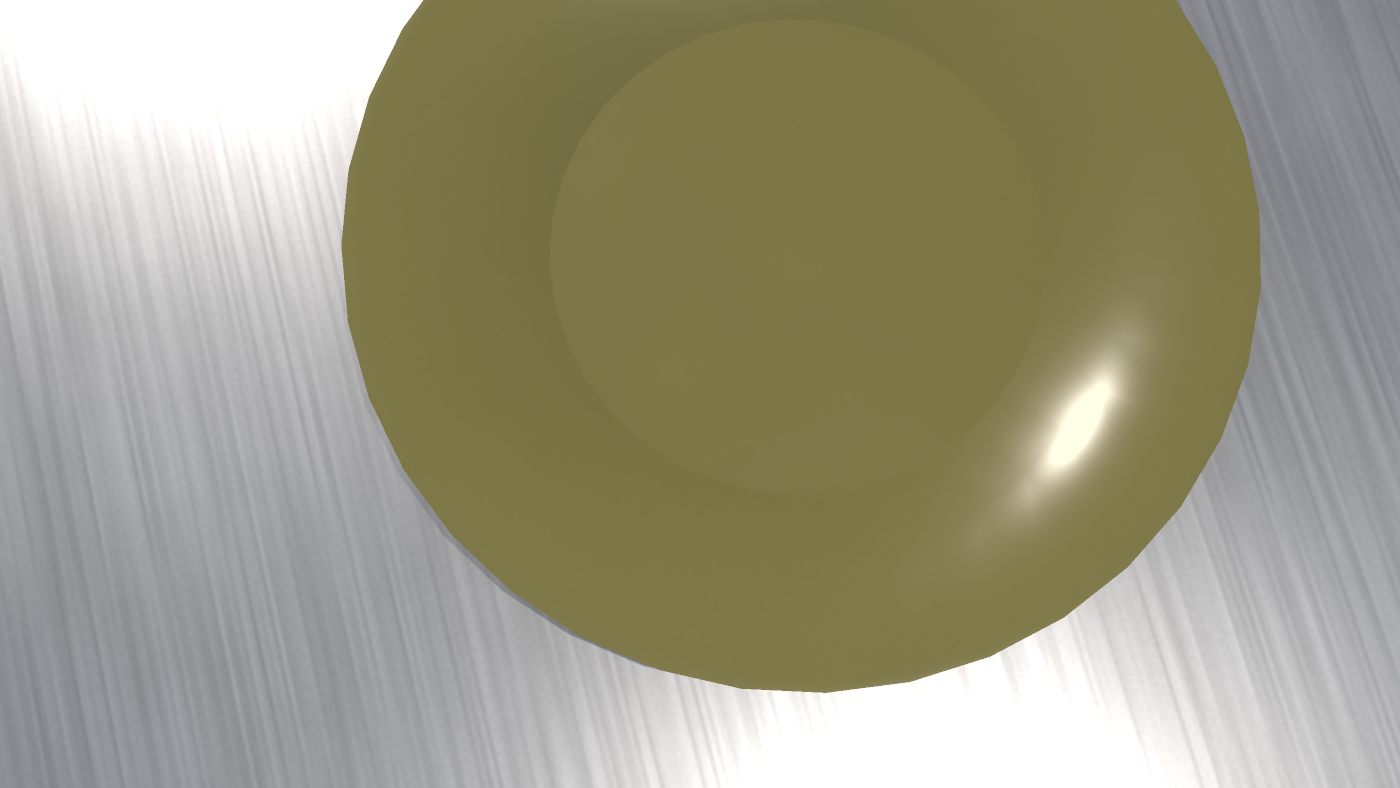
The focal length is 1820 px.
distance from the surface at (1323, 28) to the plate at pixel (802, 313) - 11 cm.
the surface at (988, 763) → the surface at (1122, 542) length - 4 cm.
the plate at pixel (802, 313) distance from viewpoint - 31 cm.
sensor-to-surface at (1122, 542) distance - 29 cm.
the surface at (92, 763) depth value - 30 cm.
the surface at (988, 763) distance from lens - 30 cm.
